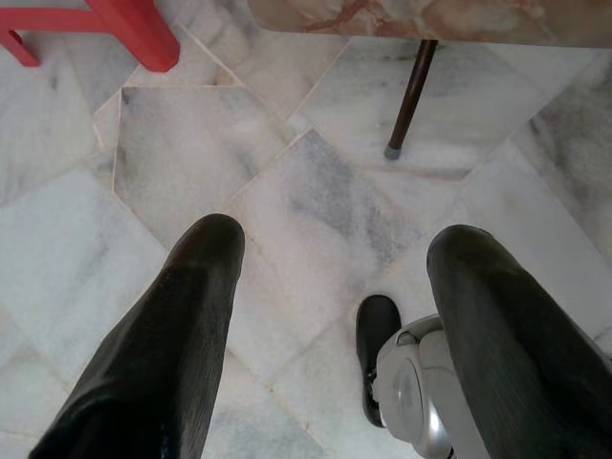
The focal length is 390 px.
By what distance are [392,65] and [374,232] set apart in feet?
0.994

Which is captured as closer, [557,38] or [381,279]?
[557,38]

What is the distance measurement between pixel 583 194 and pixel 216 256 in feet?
2.383

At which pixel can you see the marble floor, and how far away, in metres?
(316,183), 0.670 metres

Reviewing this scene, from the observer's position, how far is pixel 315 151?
679 millimetres

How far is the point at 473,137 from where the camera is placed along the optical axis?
2.143 feet

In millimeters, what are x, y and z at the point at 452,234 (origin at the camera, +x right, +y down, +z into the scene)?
(39, 2, 98)

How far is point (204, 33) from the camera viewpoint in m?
0.745

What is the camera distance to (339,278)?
25.24 inches

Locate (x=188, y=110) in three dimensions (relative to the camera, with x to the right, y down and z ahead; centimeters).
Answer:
(-21.0, -21.5, 72.3)

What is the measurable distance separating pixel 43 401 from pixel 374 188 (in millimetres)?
681

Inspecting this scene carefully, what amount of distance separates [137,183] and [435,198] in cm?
53.0

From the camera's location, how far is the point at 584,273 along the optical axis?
607mm

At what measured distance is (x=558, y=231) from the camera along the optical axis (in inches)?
24.41

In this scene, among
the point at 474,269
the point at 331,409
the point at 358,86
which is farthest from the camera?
the point at 358,86

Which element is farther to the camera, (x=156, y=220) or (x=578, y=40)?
(x=156, y=220)

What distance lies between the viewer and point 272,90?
27.84 inches

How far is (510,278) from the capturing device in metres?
0.073
